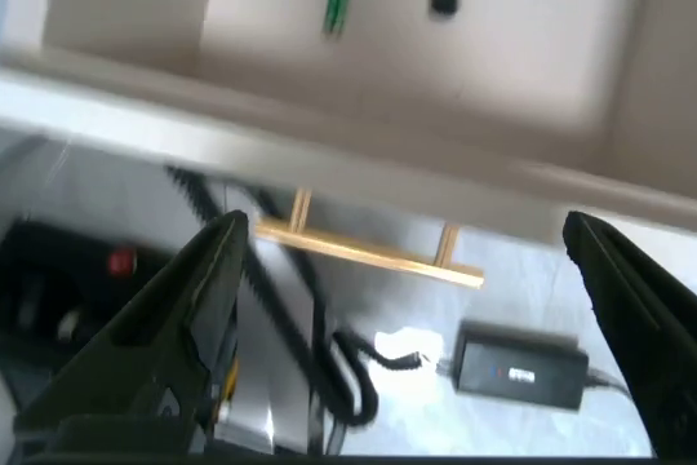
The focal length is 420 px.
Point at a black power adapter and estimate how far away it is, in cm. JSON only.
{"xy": [522, 366], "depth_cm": 70.9}
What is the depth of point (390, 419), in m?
0.758
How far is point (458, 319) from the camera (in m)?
0.738
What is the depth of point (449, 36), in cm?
33.6
